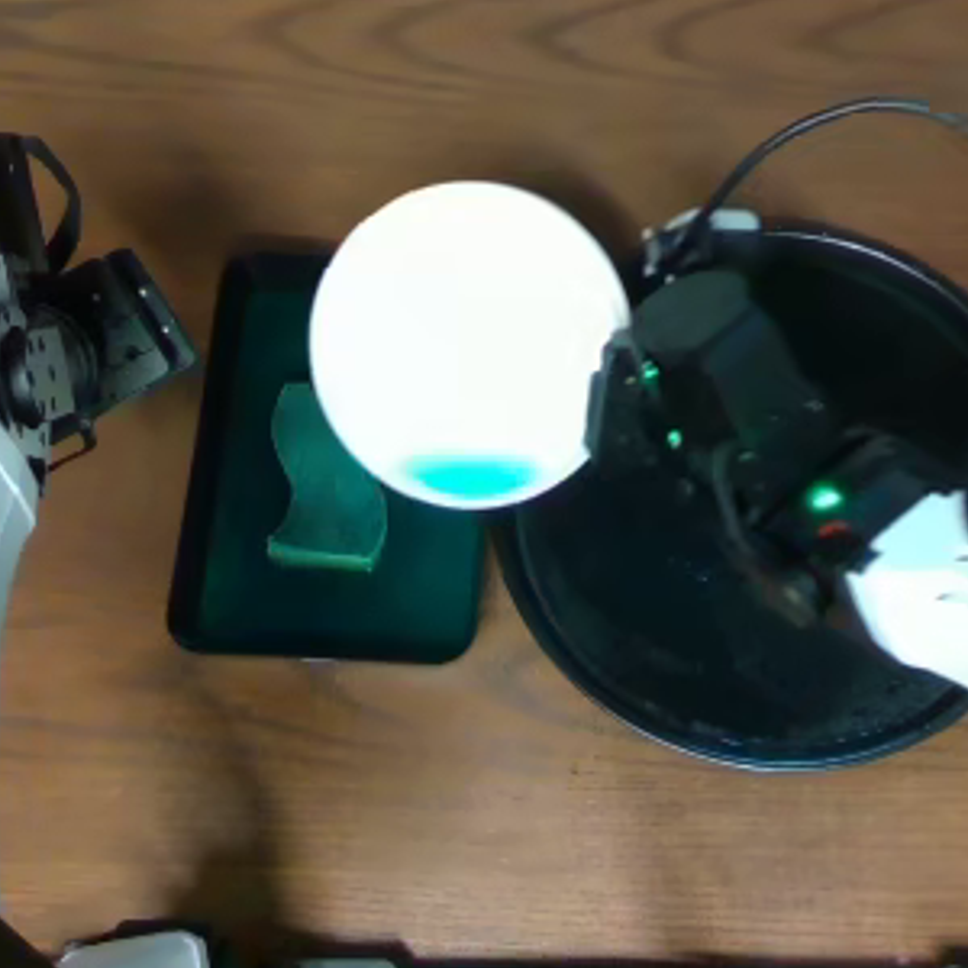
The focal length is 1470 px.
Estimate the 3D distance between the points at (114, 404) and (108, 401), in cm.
0.3
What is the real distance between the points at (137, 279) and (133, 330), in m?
0.036
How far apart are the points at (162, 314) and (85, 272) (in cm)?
4.4
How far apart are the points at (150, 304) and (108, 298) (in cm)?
2.6
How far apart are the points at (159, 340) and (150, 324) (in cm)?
0.9
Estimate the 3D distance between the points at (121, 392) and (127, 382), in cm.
0.6
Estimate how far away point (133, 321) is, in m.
0.710
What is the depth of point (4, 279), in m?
0.582
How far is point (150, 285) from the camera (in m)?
0.735
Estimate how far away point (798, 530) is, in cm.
61.1
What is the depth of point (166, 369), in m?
0.714
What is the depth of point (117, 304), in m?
0.709
